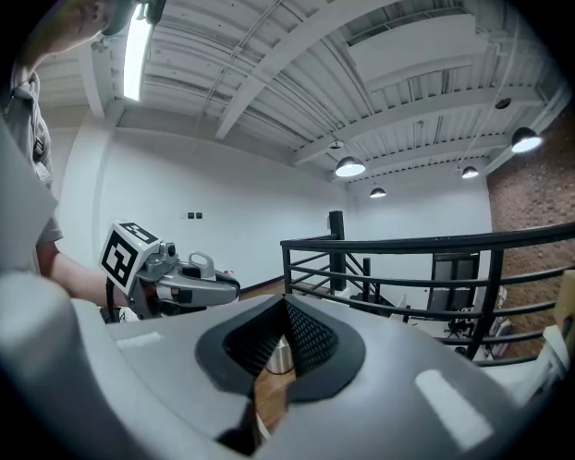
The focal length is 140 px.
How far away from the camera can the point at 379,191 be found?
12.006 ft

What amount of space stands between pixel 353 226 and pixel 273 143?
177.76 inches

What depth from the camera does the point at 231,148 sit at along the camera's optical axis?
6.960 ft

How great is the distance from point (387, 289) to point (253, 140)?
6.405 meters

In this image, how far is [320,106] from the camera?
172.2cm

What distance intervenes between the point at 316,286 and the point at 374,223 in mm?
4653

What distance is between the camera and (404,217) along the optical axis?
4114mm

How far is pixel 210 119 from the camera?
1753 mm

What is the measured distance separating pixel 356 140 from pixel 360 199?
3089 mm

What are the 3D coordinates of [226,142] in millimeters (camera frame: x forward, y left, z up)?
(2046, 1041, 1499)

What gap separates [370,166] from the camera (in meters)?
3.489

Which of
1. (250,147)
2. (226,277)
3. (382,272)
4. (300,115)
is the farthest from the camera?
(382,272)

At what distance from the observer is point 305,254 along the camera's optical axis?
3.410 meters

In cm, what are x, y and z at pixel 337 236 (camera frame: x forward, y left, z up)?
(192.5, -72.0, -10.1)

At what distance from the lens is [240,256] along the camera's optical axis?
228.7 centimetres

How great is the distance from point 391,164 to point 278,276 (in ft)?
13.490

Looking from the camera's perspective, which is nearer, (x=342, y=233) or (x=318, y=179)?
(x=342, y=233)

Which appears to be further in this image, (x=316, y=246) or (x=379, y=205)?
(x=379, y=205)

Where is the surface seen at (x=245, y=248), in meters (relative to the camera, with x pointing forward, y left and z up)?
(2.350, 0.729, -0.314)

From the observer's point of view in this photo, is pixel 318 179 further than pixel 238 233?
Yes

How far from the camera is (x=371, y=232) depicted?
5.028 meters

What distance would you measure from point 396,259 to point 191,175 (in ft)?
20.576

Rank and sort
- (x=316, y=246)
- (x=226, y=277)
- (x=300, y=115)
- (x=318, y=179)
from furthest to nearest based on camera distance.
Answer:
(x=318, y=179), (x=300, y=115), (x=316, y=246), (x=226, y=277)
